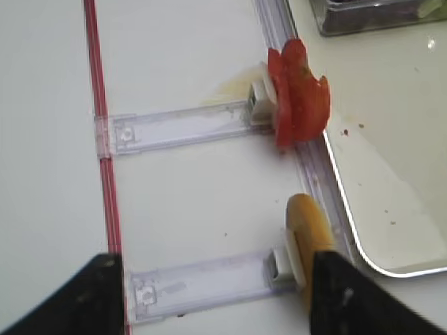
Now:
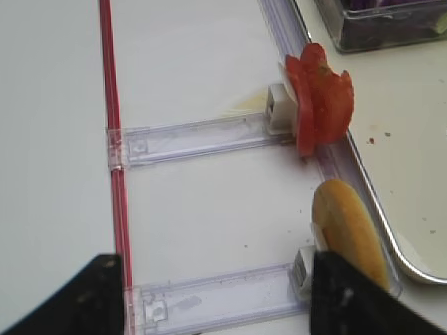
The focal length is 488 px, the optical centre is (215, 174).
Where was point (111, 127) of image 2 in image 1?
[98, 114]
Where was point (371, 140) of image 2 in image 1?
[345, 131]
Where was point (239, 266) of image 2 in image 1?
[219, 254]
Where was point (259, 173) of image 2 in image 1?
[240, 163]
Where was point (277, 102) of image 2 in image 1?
[258, 100]
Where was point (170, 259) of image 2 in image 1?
[158, 247]
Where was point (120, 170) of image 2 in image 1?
[108, 158]
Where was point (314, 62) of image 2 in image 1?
[295, 61]
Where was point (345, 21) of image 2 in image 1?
[328, 10]
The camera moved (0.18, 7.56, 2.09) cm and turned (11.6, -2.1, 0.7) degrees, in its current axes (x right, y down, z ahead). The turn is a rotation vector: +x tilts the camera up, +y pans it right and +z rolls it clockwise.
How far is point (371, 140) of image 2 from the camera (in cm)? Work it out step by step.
Same point in image 1: (345, 131)
Lens distortion: small
Without the rotation = (345, 131) rotated by (-11.6, 2.1, -0.7) degrees = (365, 229)
Parallax in y = 229 - 140 = 89 px
Pixels from centre = 229 - 174 = 55 px
Depth = (focal length · move down - pixels from centre · move ahead) / parallax = (488 · 7.56 - 55 · 2.09) / 89 = (3689.28 - 114.95) / 89 = 3574.33 / 89 = 40.2 cm
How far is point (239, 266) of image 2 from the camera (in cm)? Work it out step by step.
Same point in image 1: (219, 254)
Lens distortion: small
Without the rotation = (219, 254) rotated by (-11.6, 2.1, -0.7) degrees = (239, 360)
Parallax in y = 360 - 266 = 94 px
Pixels from centre = 360 - 174 = 186 px
Depth = (focal length · move down - pixels from centre · move ahead) / parallax = (488 · 7.56 - 186 · 2.09) / 94 = (3689.28 - 388.74) / 94 = 3300.54 / 94 = 35.1 cm
